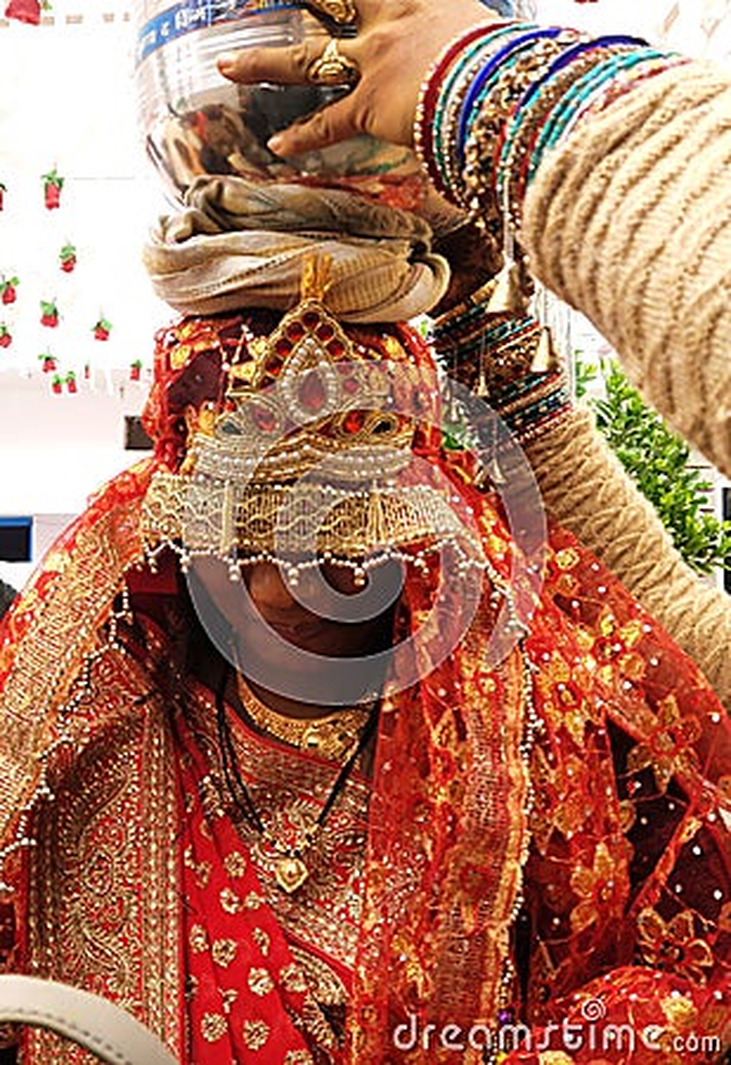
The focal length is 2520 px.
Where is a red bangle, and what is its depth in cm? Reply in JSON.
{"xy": [434, 95], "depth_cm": 102.1}
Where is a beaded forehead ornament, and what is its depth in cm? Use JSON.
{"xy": [311, 453], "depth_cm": 141.4}
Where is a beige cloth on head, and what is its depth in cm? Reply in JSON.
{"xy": [277, 247], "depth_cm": 139.8}
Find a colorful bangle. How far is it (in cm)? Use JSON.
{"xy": [540, 114], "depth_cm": 99.6}
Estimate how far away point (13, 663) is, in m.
1.48
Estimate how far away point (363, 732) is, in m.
1.52
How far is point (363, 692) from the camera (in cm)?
151.2
